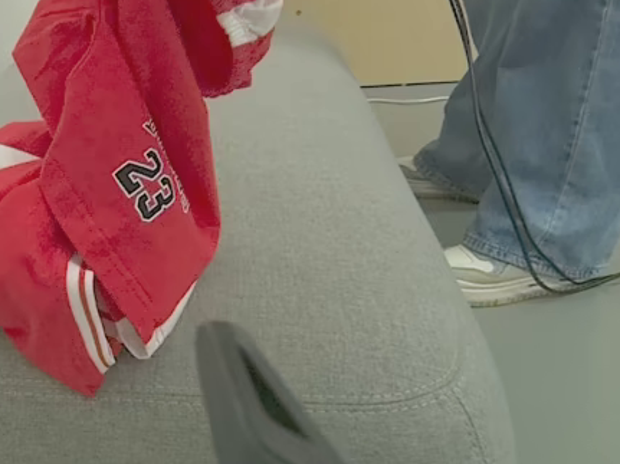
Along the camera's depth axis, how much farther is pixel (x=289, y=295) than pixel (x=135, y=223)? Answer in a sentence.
It's 2.5 in deeper.
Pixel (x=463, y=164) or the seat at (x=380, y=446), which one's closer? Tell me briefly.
The seat at (x=380, y=446), it seems.
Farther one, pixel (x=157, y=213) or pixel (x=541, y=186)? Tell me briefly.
pixel (x=541, y=186)
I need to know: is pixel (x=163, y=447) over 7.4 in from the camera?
Yep.
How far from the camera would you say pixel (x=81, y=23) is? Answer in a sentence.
That's 15.2 in.
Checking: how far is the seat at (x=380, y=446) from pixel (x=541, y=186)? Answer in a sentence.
I'd say 32.1 in.
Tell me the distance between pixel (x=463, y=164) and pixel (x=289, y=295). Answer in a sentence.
It comes to 40.0 in.
